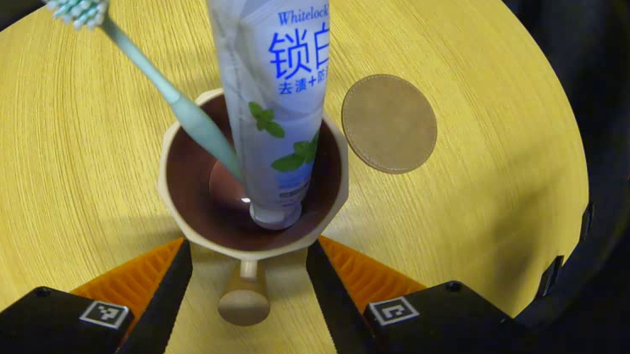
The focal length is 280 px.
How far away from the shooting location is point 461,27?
29.8cm

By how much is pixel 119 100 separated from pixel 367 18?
289mm

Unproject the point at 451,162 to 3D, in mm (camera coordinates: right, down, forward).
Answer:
(144, -11, 258)

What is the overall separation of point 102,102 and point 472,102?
1.335ft

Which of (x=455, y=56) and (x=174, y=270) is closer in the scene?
(x=174, y=270)

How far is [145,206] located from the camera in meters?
0.193

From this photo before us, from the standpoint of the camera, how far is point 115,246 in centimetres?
18.2

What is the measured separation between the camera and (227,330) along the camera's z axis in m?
0.196

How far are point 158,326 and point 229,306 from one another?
0.123 feet

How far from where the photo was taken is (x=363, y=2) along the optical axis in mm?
265

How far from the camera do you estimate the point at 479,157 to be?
0.879 ft

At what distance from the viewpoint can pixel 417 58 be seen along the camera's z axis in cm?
26.8

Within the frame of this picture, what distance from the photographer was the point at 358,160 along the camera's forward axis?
0.235 metres

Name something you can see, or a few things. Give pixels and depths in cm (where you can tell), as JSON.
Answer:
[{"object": "round coaster", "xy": [389, 123], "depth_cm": 24.7}, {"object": "toothpaste tube", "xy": [271, 52]}, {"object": "cup", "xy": [174, 162]}, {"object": "toothbrush", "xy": [135, 60]}]

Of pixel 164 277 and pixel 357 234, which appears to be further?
pixel 357 234

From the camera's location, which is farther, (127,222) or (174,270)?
(127,222)

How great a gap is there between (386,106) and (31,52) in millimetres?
444

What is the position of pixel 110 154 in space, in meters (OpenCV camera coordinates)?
(-0.178, -0.016, 0.189)
